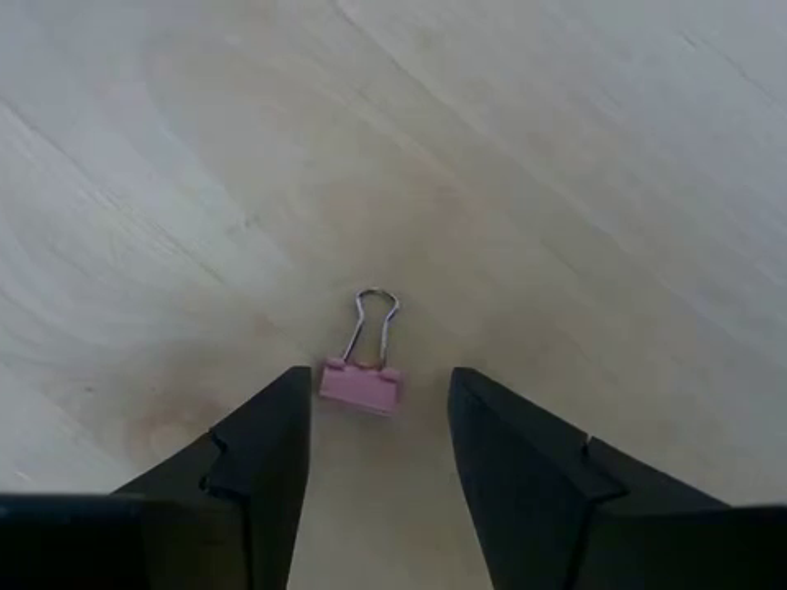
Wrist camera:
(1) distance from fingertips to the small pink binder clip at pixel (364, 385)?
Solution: Around 5 mm.
